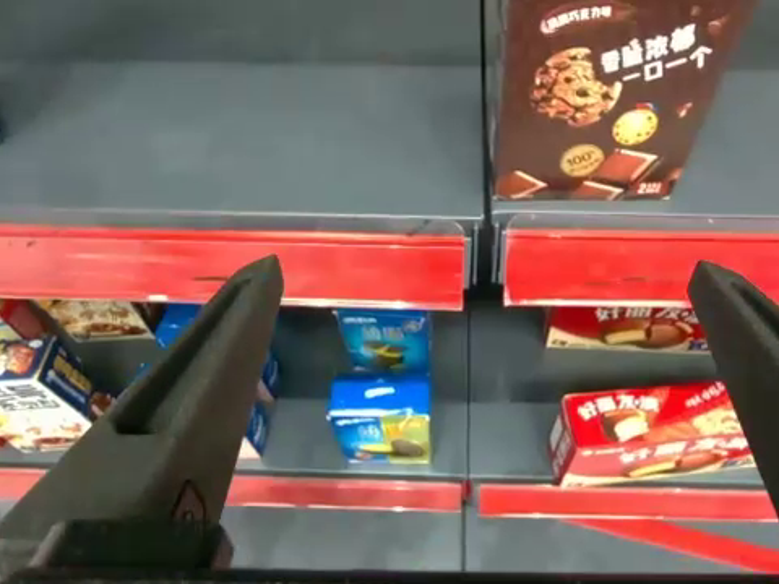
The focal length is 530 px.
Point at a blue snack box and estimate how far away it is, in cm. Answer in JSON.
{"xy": [380, 403], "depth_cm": 50.0}
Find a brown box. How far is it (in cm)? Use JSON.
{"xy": [611, 65], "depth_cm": 20.2}
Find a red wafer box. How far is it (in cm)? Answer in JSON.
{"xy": [661, 430], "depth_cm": 49.3}
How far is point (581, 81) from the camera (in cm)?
20.8
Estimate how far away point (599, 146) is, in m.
0.23
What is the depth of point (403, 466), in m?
0.58
